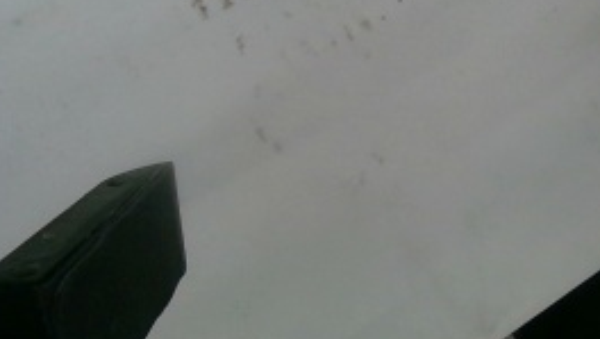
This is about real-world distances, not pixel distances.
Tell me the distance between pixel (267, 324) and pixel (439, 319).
It's about 9.1 centimetres.
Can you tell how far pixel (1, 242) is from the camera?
Approximately 23.8 centimetres.
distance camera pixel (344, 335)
Pixel (344, 335) sits about 25.6 centimetres away.
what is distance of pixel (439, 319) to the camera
I'd estimate 26.0 centimetres.
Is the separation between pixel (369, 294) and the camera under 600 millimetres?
yes
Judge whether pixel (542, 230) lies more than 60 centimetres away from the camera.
no
